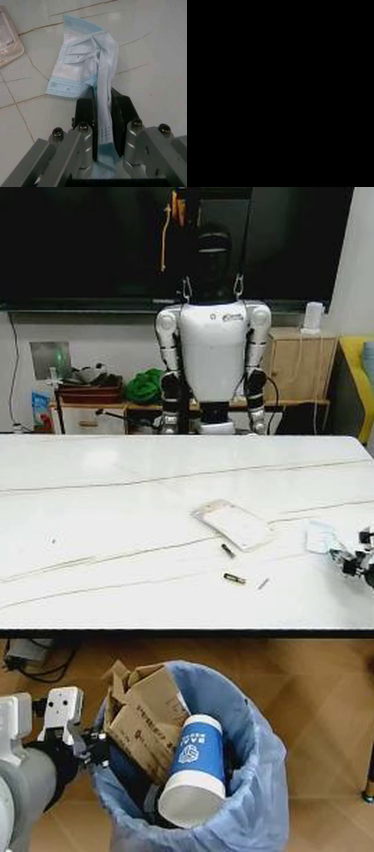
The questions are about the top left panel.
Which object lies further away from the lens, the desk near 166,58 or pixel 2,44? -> Pixel 2,44 is farther.
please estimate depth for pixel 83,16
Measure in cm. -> Roughly 21.4 cm.
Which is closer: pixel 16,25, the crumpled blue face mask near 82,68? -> The crumpled blue face mask near 82,68, by the look of it.
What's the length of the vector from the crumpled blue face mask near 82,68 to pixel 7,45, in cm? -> That's roughly 12.3 cm.
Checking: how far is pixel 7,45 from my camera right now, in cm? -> It's about 17.8 cm away.
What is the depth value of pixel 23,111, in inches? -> I'd say 5.0 in.
